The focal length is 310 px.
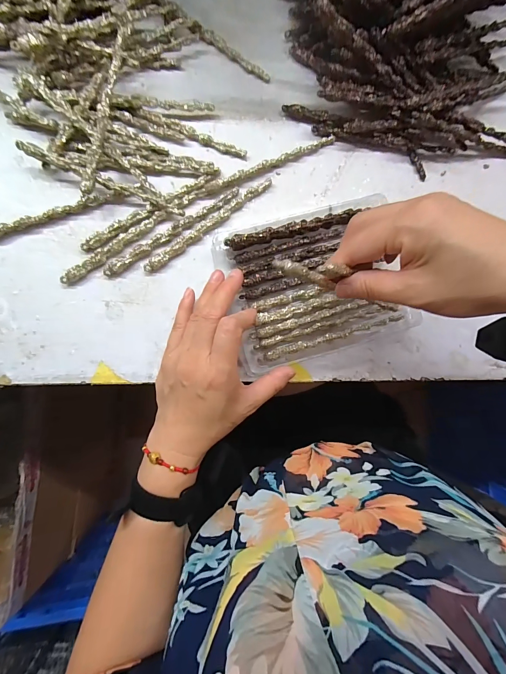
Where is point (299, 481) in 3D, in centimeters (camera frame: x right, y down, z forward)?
(4.4, 13.7, 29.9)

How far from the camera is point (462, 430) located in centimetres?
98.5

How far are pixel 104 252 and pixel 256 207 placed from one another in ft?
0.52

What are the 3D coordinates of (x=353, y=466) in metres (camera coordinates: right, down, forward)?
(0.092, 0.118, 0.288)

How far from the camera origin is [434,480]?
0.24 metres

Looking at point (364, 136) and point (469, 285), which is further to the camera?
point (364, 136)

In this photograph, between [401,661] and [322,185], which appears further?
[322,185]

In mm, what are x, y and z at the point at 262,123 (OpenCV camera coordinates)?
(11, -226, 333)

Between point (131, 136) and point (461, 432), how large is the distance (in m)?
1.15

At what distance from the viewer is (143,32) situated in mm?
310

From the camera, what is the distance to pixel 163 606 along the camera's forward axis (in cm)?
27.4

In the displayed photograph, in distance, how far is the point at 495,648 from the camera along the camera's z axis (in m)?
0.14

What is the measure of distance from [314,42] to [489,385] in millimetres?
944

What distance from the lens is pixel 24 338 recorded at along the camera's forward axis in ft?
0.98

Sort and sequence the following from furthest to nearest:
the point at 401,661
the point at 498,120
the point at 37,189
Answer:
the point at 498,120, the point at 37,189, the point at 401,661

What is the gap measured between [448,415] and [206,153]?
3.556ft

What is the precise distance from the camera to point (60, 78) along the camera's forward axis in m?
0.30

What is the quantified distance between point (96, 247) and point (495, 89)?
1.552 ft

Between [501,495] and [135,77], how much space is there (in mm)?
1100

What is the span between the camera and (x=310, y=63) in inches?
13.13

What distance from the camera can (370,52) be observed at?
296 millimetres

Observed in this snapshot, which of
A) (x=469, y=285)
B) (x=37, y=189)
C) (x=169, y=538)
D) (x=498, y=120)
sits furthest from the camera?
(x=498, y=120)
